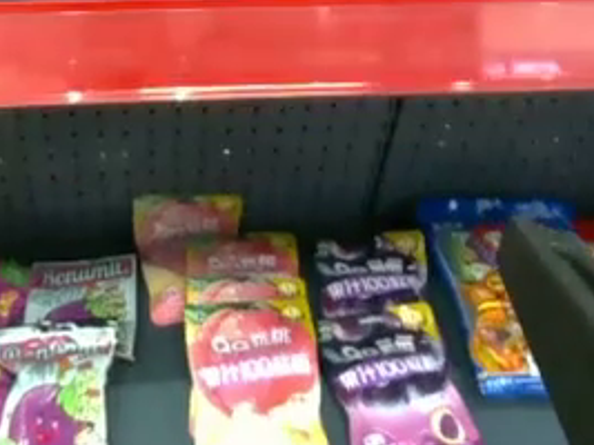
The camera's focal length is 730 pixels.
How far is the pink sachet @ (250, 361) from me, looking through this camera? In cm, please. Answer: From the viewpoint of this photo, the pink sachet @ (250, 361) is 62.0 cm away.
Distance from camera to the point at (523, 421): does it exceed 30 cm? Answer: yes
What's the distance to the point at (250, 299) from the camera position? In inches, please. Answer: The point at (250, 299) lies at roughly 26.2 in from the camera.
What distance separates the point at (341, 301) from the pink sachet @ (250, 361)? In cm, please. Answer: The real-world distance between the point at (341, 301) and the pink sachet @ (250, 361) is approximately 12.7 cm.
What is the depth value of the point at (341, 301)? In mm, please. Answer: Measured from the camera, the point at (341, 301) is 709 mm away.
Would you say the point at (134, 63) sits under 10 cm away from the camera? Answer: no
